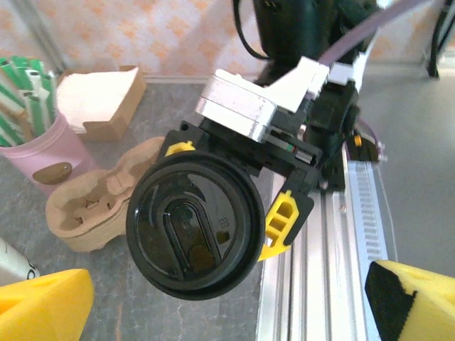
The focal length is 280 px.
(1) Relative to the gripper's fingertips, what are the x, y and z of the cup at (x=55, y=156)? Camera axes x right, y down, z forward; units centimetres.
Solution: (-26.2, -5.7, 33.6)
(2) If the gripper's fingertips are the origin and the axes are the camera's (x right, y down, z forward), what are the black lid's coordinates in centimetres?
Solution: (-1.7, -0.7, 6.4)
